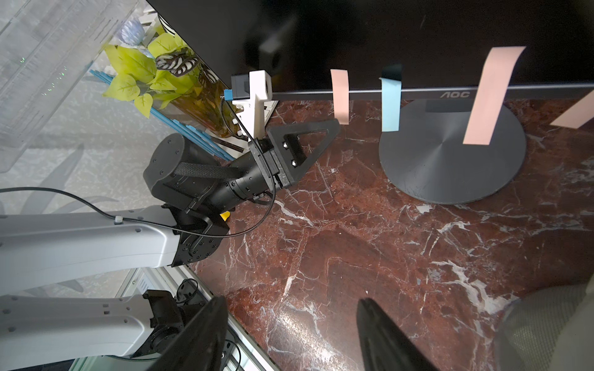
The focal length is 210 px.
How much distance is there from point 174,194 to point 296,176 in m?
0.142

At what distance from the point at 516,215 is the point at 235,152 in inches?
21.84

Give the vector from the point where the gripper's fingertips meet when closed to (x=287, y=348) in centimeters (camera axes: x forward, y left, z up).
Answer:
(26.8, 0.5, -21.3)

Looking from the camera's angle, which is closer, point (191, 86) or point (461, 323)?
point (461, 323)

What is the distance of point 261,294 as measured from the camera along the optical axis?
41.8 centimetres

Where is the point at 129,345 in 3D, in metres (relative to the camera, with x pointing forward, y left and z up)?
(0.288, 0.222, -0.205)

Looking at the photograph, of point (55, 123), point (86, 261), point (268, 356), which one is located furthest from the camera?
point (55, 123)

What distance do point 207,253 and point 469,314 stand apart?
1.197ft

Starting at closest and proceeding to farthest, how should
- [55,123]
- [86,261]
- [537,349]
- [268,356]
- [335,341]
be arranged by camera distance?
1. [86,261]
2. [537,349]
3. [335,341]
4. [268,356]
5. [55,123]

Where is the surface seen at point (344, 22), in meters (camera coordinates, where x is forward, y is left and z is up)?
(0.181, -0.047, 0.133)

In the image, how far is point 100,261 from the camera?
213mm

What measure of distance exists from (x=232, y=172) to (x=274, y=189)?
0.060 meters

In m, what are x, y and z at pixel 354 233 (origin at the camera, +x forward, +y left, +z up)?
(0.378, -0.116, -0.078)

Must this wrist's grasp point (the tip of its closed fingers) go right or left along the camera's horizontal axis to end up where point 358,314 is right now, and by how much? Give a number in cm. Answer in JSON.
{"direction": "right", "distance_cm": 3.0}

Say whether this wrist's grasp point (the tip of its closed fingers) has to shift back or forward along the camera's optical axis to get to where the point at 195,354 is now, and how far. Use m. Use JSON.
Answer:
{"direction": "back", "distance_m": 0.029}

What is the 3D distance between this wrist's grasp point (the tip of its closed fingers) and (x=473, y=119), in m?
0.217

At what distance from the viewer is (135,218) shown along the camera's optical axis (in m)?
0.238

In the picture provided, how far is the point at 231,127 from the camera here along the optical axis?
23.29 inches

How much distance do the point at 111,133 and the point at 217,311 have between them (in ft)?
1.921

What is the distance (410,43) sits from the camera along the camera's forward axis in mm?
179

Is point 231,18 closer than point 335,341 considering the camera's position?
Yes

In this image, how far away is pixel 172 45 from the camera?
0.373 m

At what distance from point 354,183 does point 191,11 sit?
13.45 inches

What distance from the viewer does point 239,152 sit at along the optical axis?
56.0cm

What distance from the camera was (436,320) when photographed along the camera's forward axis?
0.291m

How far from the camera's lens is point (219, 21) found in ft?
0.737

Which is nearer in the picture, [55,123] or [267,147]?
[267,147]
